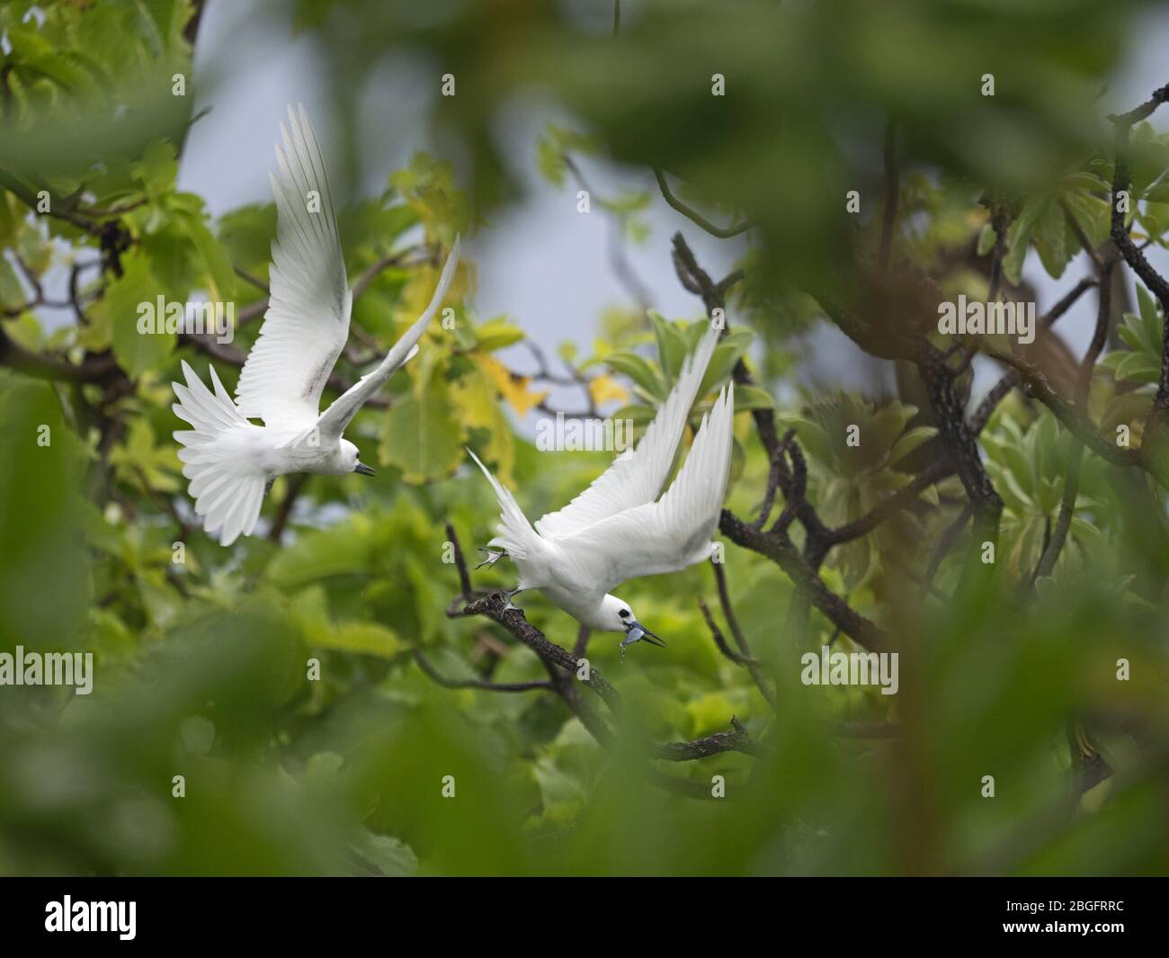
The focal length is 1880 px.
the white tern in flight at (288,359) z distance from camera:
119.7cm
